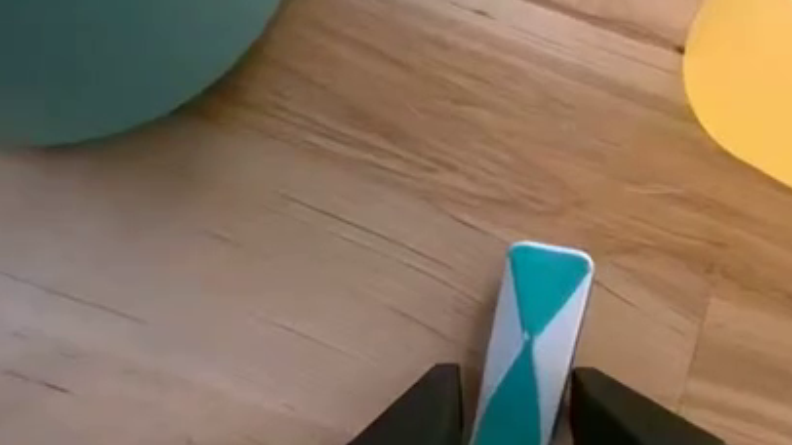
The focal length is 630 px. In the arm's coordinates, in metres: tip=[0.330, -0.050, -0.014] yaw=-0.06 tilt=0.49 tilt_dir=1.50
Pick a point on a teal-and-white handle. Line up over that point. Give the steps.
Teal-and-white handle: at (523, 348)
Going straight down, the gripper lands at: (523, 387)
Error right in the picture ≈ 0.000 m
Error up in the picture ≈ 0.006 m
Picture right, in the arm's axes = (cos(yaw), sin(yaw)) = (cos(-0.06), sin(-0.06)) = (0.998, -0.060)
Picture up, in the arm's axes = (-sin(yaw), cos(yaw)) = (0.060, 0.998)
Move = error right × picture right + error up × picture up = 0.000 × (0.998, -0.060) + 0.006 × (0.060, 0.998) = (0.000, 0.006) m
Goal = tip + move = (0.330, -0.050) + (0.000, 0.006) = (0.330, -0.044) m
Length of the move = √(0.000² + 0.006²) = 0.006 m
Lined up before moving (within 0.02 m)? 0.006 < 0.02, so yes
